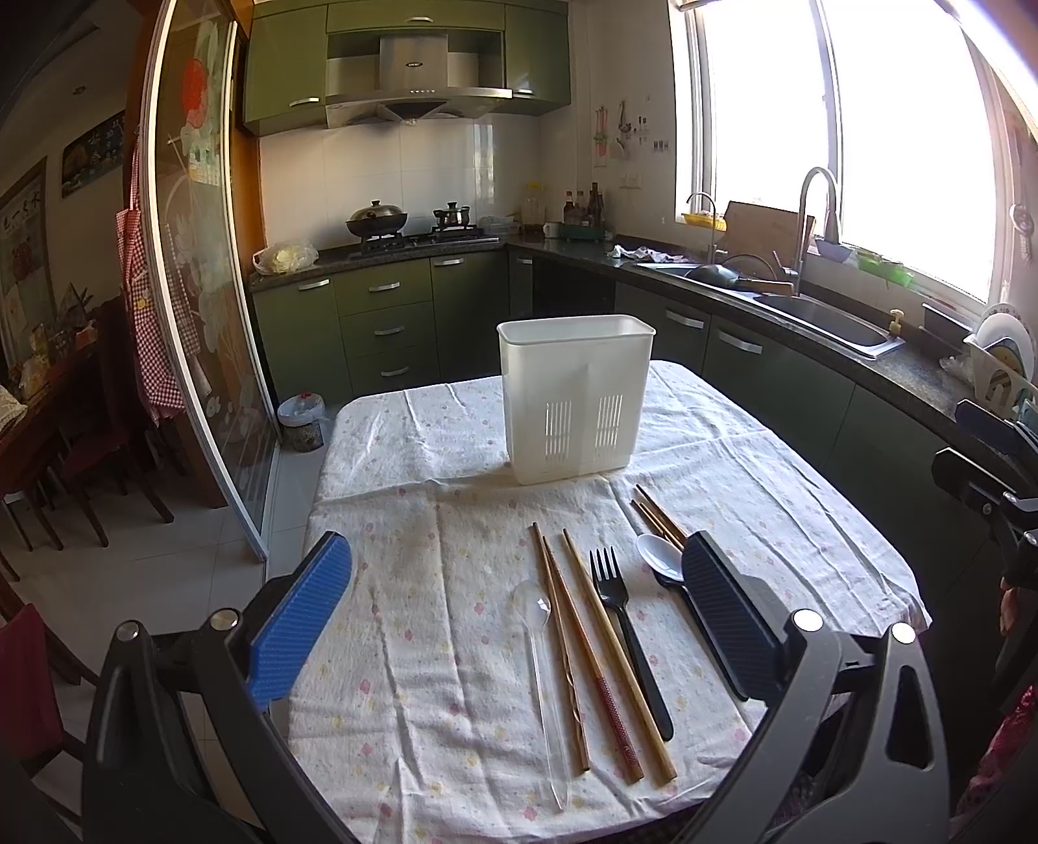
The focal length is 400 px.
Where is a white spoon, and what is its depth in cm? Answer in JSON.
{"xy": [660, 557], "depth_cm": 31.0}
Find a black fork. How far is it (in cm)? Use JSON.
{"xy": [627, 640], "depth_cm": 25.3}
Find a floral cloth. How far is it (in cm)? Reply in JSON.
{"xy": [416, 494], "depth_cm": 40.2}
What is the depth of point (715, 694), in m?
0.21
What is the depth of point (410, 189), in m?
1.99
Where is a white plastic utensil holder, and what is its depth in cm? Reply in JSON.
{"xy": [576, 398], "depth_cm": 36.8}
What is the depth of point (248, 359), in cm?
144.1
